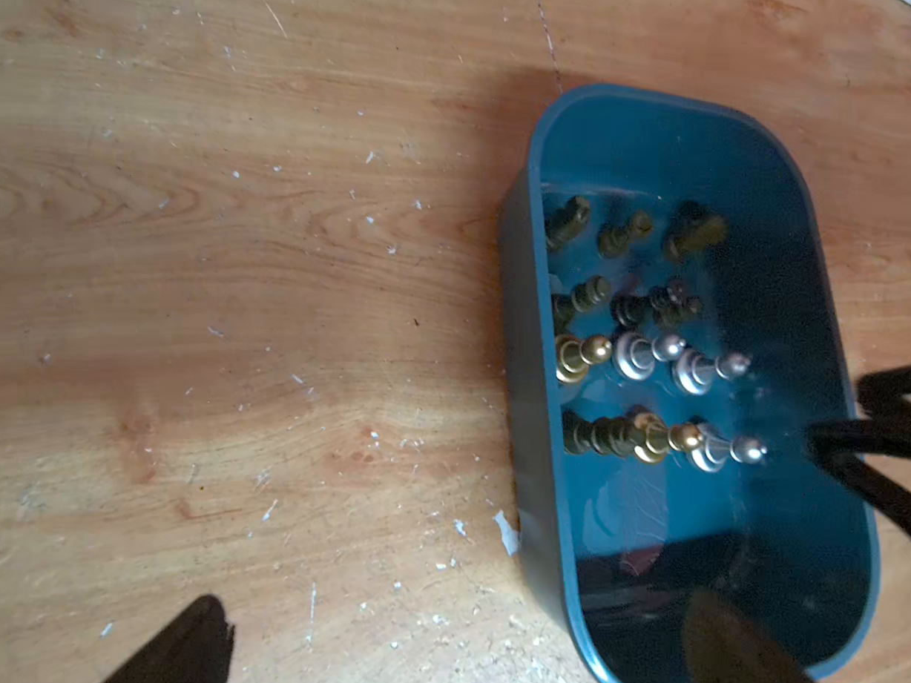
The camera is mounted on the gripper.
Do I correct left or right to get aligned with the silver pawn at x=699, y=370?
=> right
How deep is the silver pawn at x=699, y=370 relative to the fingertips, in the gripper's pointing direction?
=> 17.6 centimeters
